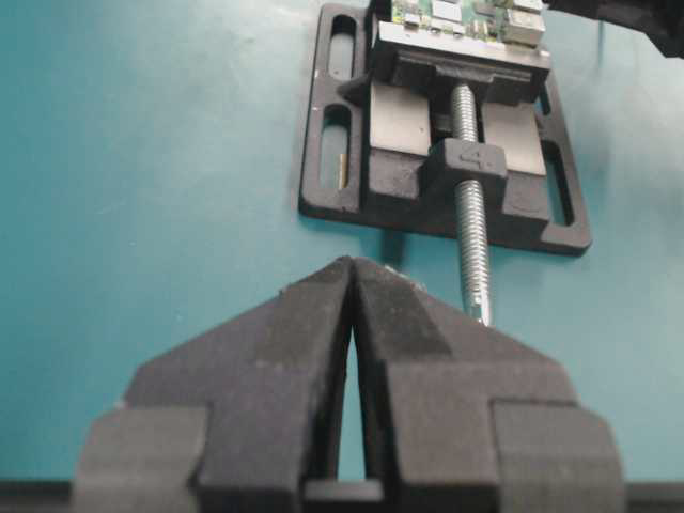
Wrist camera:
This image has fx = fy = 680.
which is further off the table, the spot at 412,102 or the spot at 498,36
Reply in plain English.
It's the spot at 498,36.

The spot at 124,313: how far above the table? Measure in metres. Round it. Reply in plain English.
It's 0.00 meters up.

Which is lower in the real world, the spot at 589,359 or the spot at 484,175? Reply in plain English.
The spot at 589,359 is lower.

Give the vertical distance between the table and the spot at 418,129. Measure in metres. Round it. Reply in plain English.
Its height is 0.03 meters.

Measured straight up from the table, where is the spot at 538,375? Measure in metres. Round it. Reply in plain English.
Its height is 0.22 meters.

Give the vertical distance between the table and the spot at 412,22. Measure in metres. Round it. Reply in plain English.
It's 0.06 meters up.

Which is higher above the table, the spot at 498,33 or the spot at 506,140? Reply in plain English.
It's the spot at 498,33.

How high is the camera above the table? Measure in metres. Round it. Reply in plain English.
The camera is at 0.28 meters.

